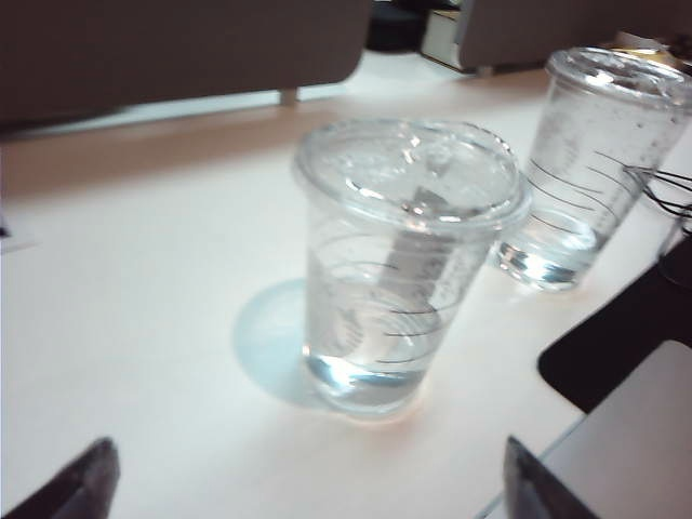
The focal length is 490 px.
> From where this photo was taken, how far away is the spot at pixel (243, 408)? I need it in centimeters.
24.3 centimeters
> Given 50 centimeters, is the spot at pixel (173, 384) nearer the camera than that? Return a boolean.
true
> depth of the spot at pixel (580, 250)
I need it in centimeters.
34.6 centimeters
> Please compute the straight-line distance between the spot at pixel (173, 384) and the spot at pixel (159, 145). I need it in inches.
11.4 inches
